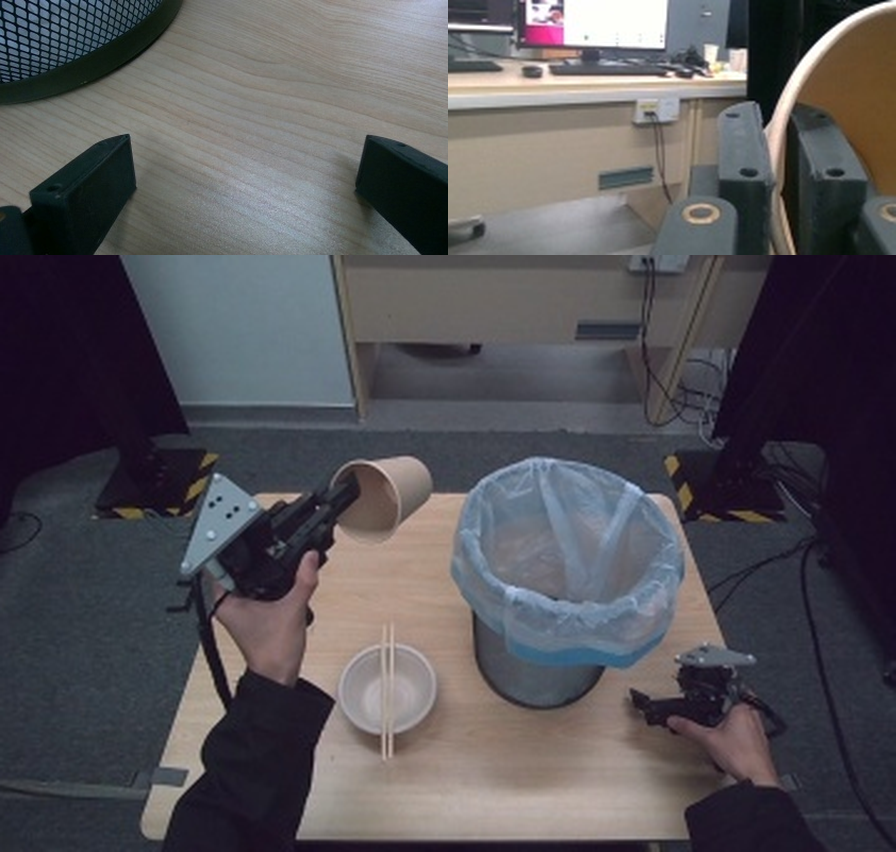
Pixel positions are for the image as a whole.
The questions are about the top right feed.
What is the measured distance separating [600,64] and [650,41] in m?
0.25

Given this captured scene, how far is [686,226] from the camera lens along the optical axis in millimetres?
68

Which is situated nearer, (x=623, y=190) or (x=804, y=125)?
(x=804, y=125)

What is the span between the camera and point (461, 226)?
1.97 m

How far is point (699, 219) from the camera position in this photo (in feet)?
0.23

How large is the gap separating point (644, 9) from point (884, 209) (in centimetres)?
195.2

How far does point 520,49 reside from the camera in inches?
71.67

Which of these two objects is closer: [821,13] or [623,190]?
[821,13]

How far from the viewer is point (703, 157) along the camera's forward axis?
1.86m

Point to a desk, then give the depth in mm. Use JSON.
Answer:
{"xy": [486, 89], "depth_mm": 1414}

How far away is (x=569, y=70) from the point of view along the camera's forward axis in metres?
1.75

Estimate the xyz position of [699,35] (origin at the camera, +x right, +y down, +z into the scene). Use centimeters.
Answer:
(31.6, -102.9, 504.1)

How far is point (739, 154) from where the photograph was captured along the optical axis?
84 millimetres

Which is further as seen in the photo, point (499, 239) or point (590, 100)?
point (499, 239)

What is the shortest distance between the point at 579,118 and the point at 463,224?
794mm

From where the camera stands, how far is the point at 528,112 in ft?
4.87

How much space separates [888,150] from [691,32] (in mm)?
4932

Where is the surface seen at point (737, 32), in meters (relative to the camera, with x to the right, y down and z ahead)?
(0.349, -0.502, 2.380)
